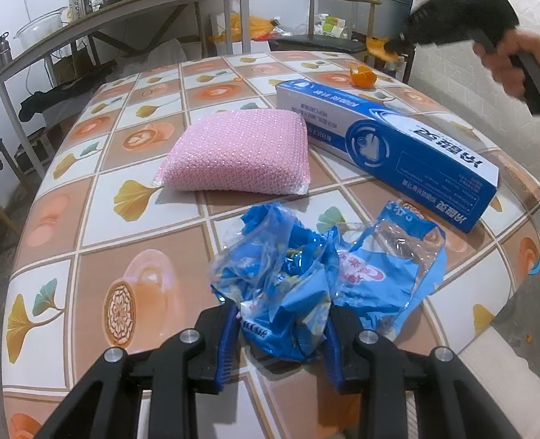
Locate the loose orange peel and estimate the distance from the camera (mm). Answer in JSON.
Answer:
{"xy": [362, 77], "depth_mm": 327}

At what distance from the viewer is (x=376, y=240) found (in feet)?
0.394

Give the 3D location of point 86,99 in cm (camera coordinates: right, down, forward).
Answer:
(-83.2, -55.0, 84.4)

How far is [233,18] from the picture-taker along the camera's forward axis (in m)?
1.570

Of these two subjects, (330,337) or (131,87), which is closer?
(330,337)

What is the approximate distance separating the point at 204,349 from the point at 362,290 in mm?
68

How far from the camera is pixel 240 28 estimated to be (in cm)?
155.7

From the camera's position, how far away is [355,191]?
7.07 inches

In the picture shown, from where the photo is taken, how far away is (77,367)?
0.295ft

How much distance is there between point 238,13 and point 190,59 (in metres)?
0.846

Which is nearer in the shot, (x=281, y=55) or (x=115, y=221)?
(x=115, y=221)

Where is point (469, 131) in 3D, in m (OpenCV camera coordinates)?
(0.279, -0.127, 0.262)

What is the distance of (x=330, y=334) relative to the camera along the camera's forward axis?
8.3cm

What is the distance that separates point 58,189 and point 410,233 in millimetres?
300

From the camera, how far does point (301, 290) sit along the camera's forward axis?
0.094 m

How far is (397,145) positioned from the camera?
0.161 metres

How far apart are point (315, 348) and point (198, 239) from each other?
97 mm

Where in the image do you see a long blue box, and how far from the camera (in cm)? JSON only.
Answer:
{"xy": [391, 148], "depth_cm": 16.6}
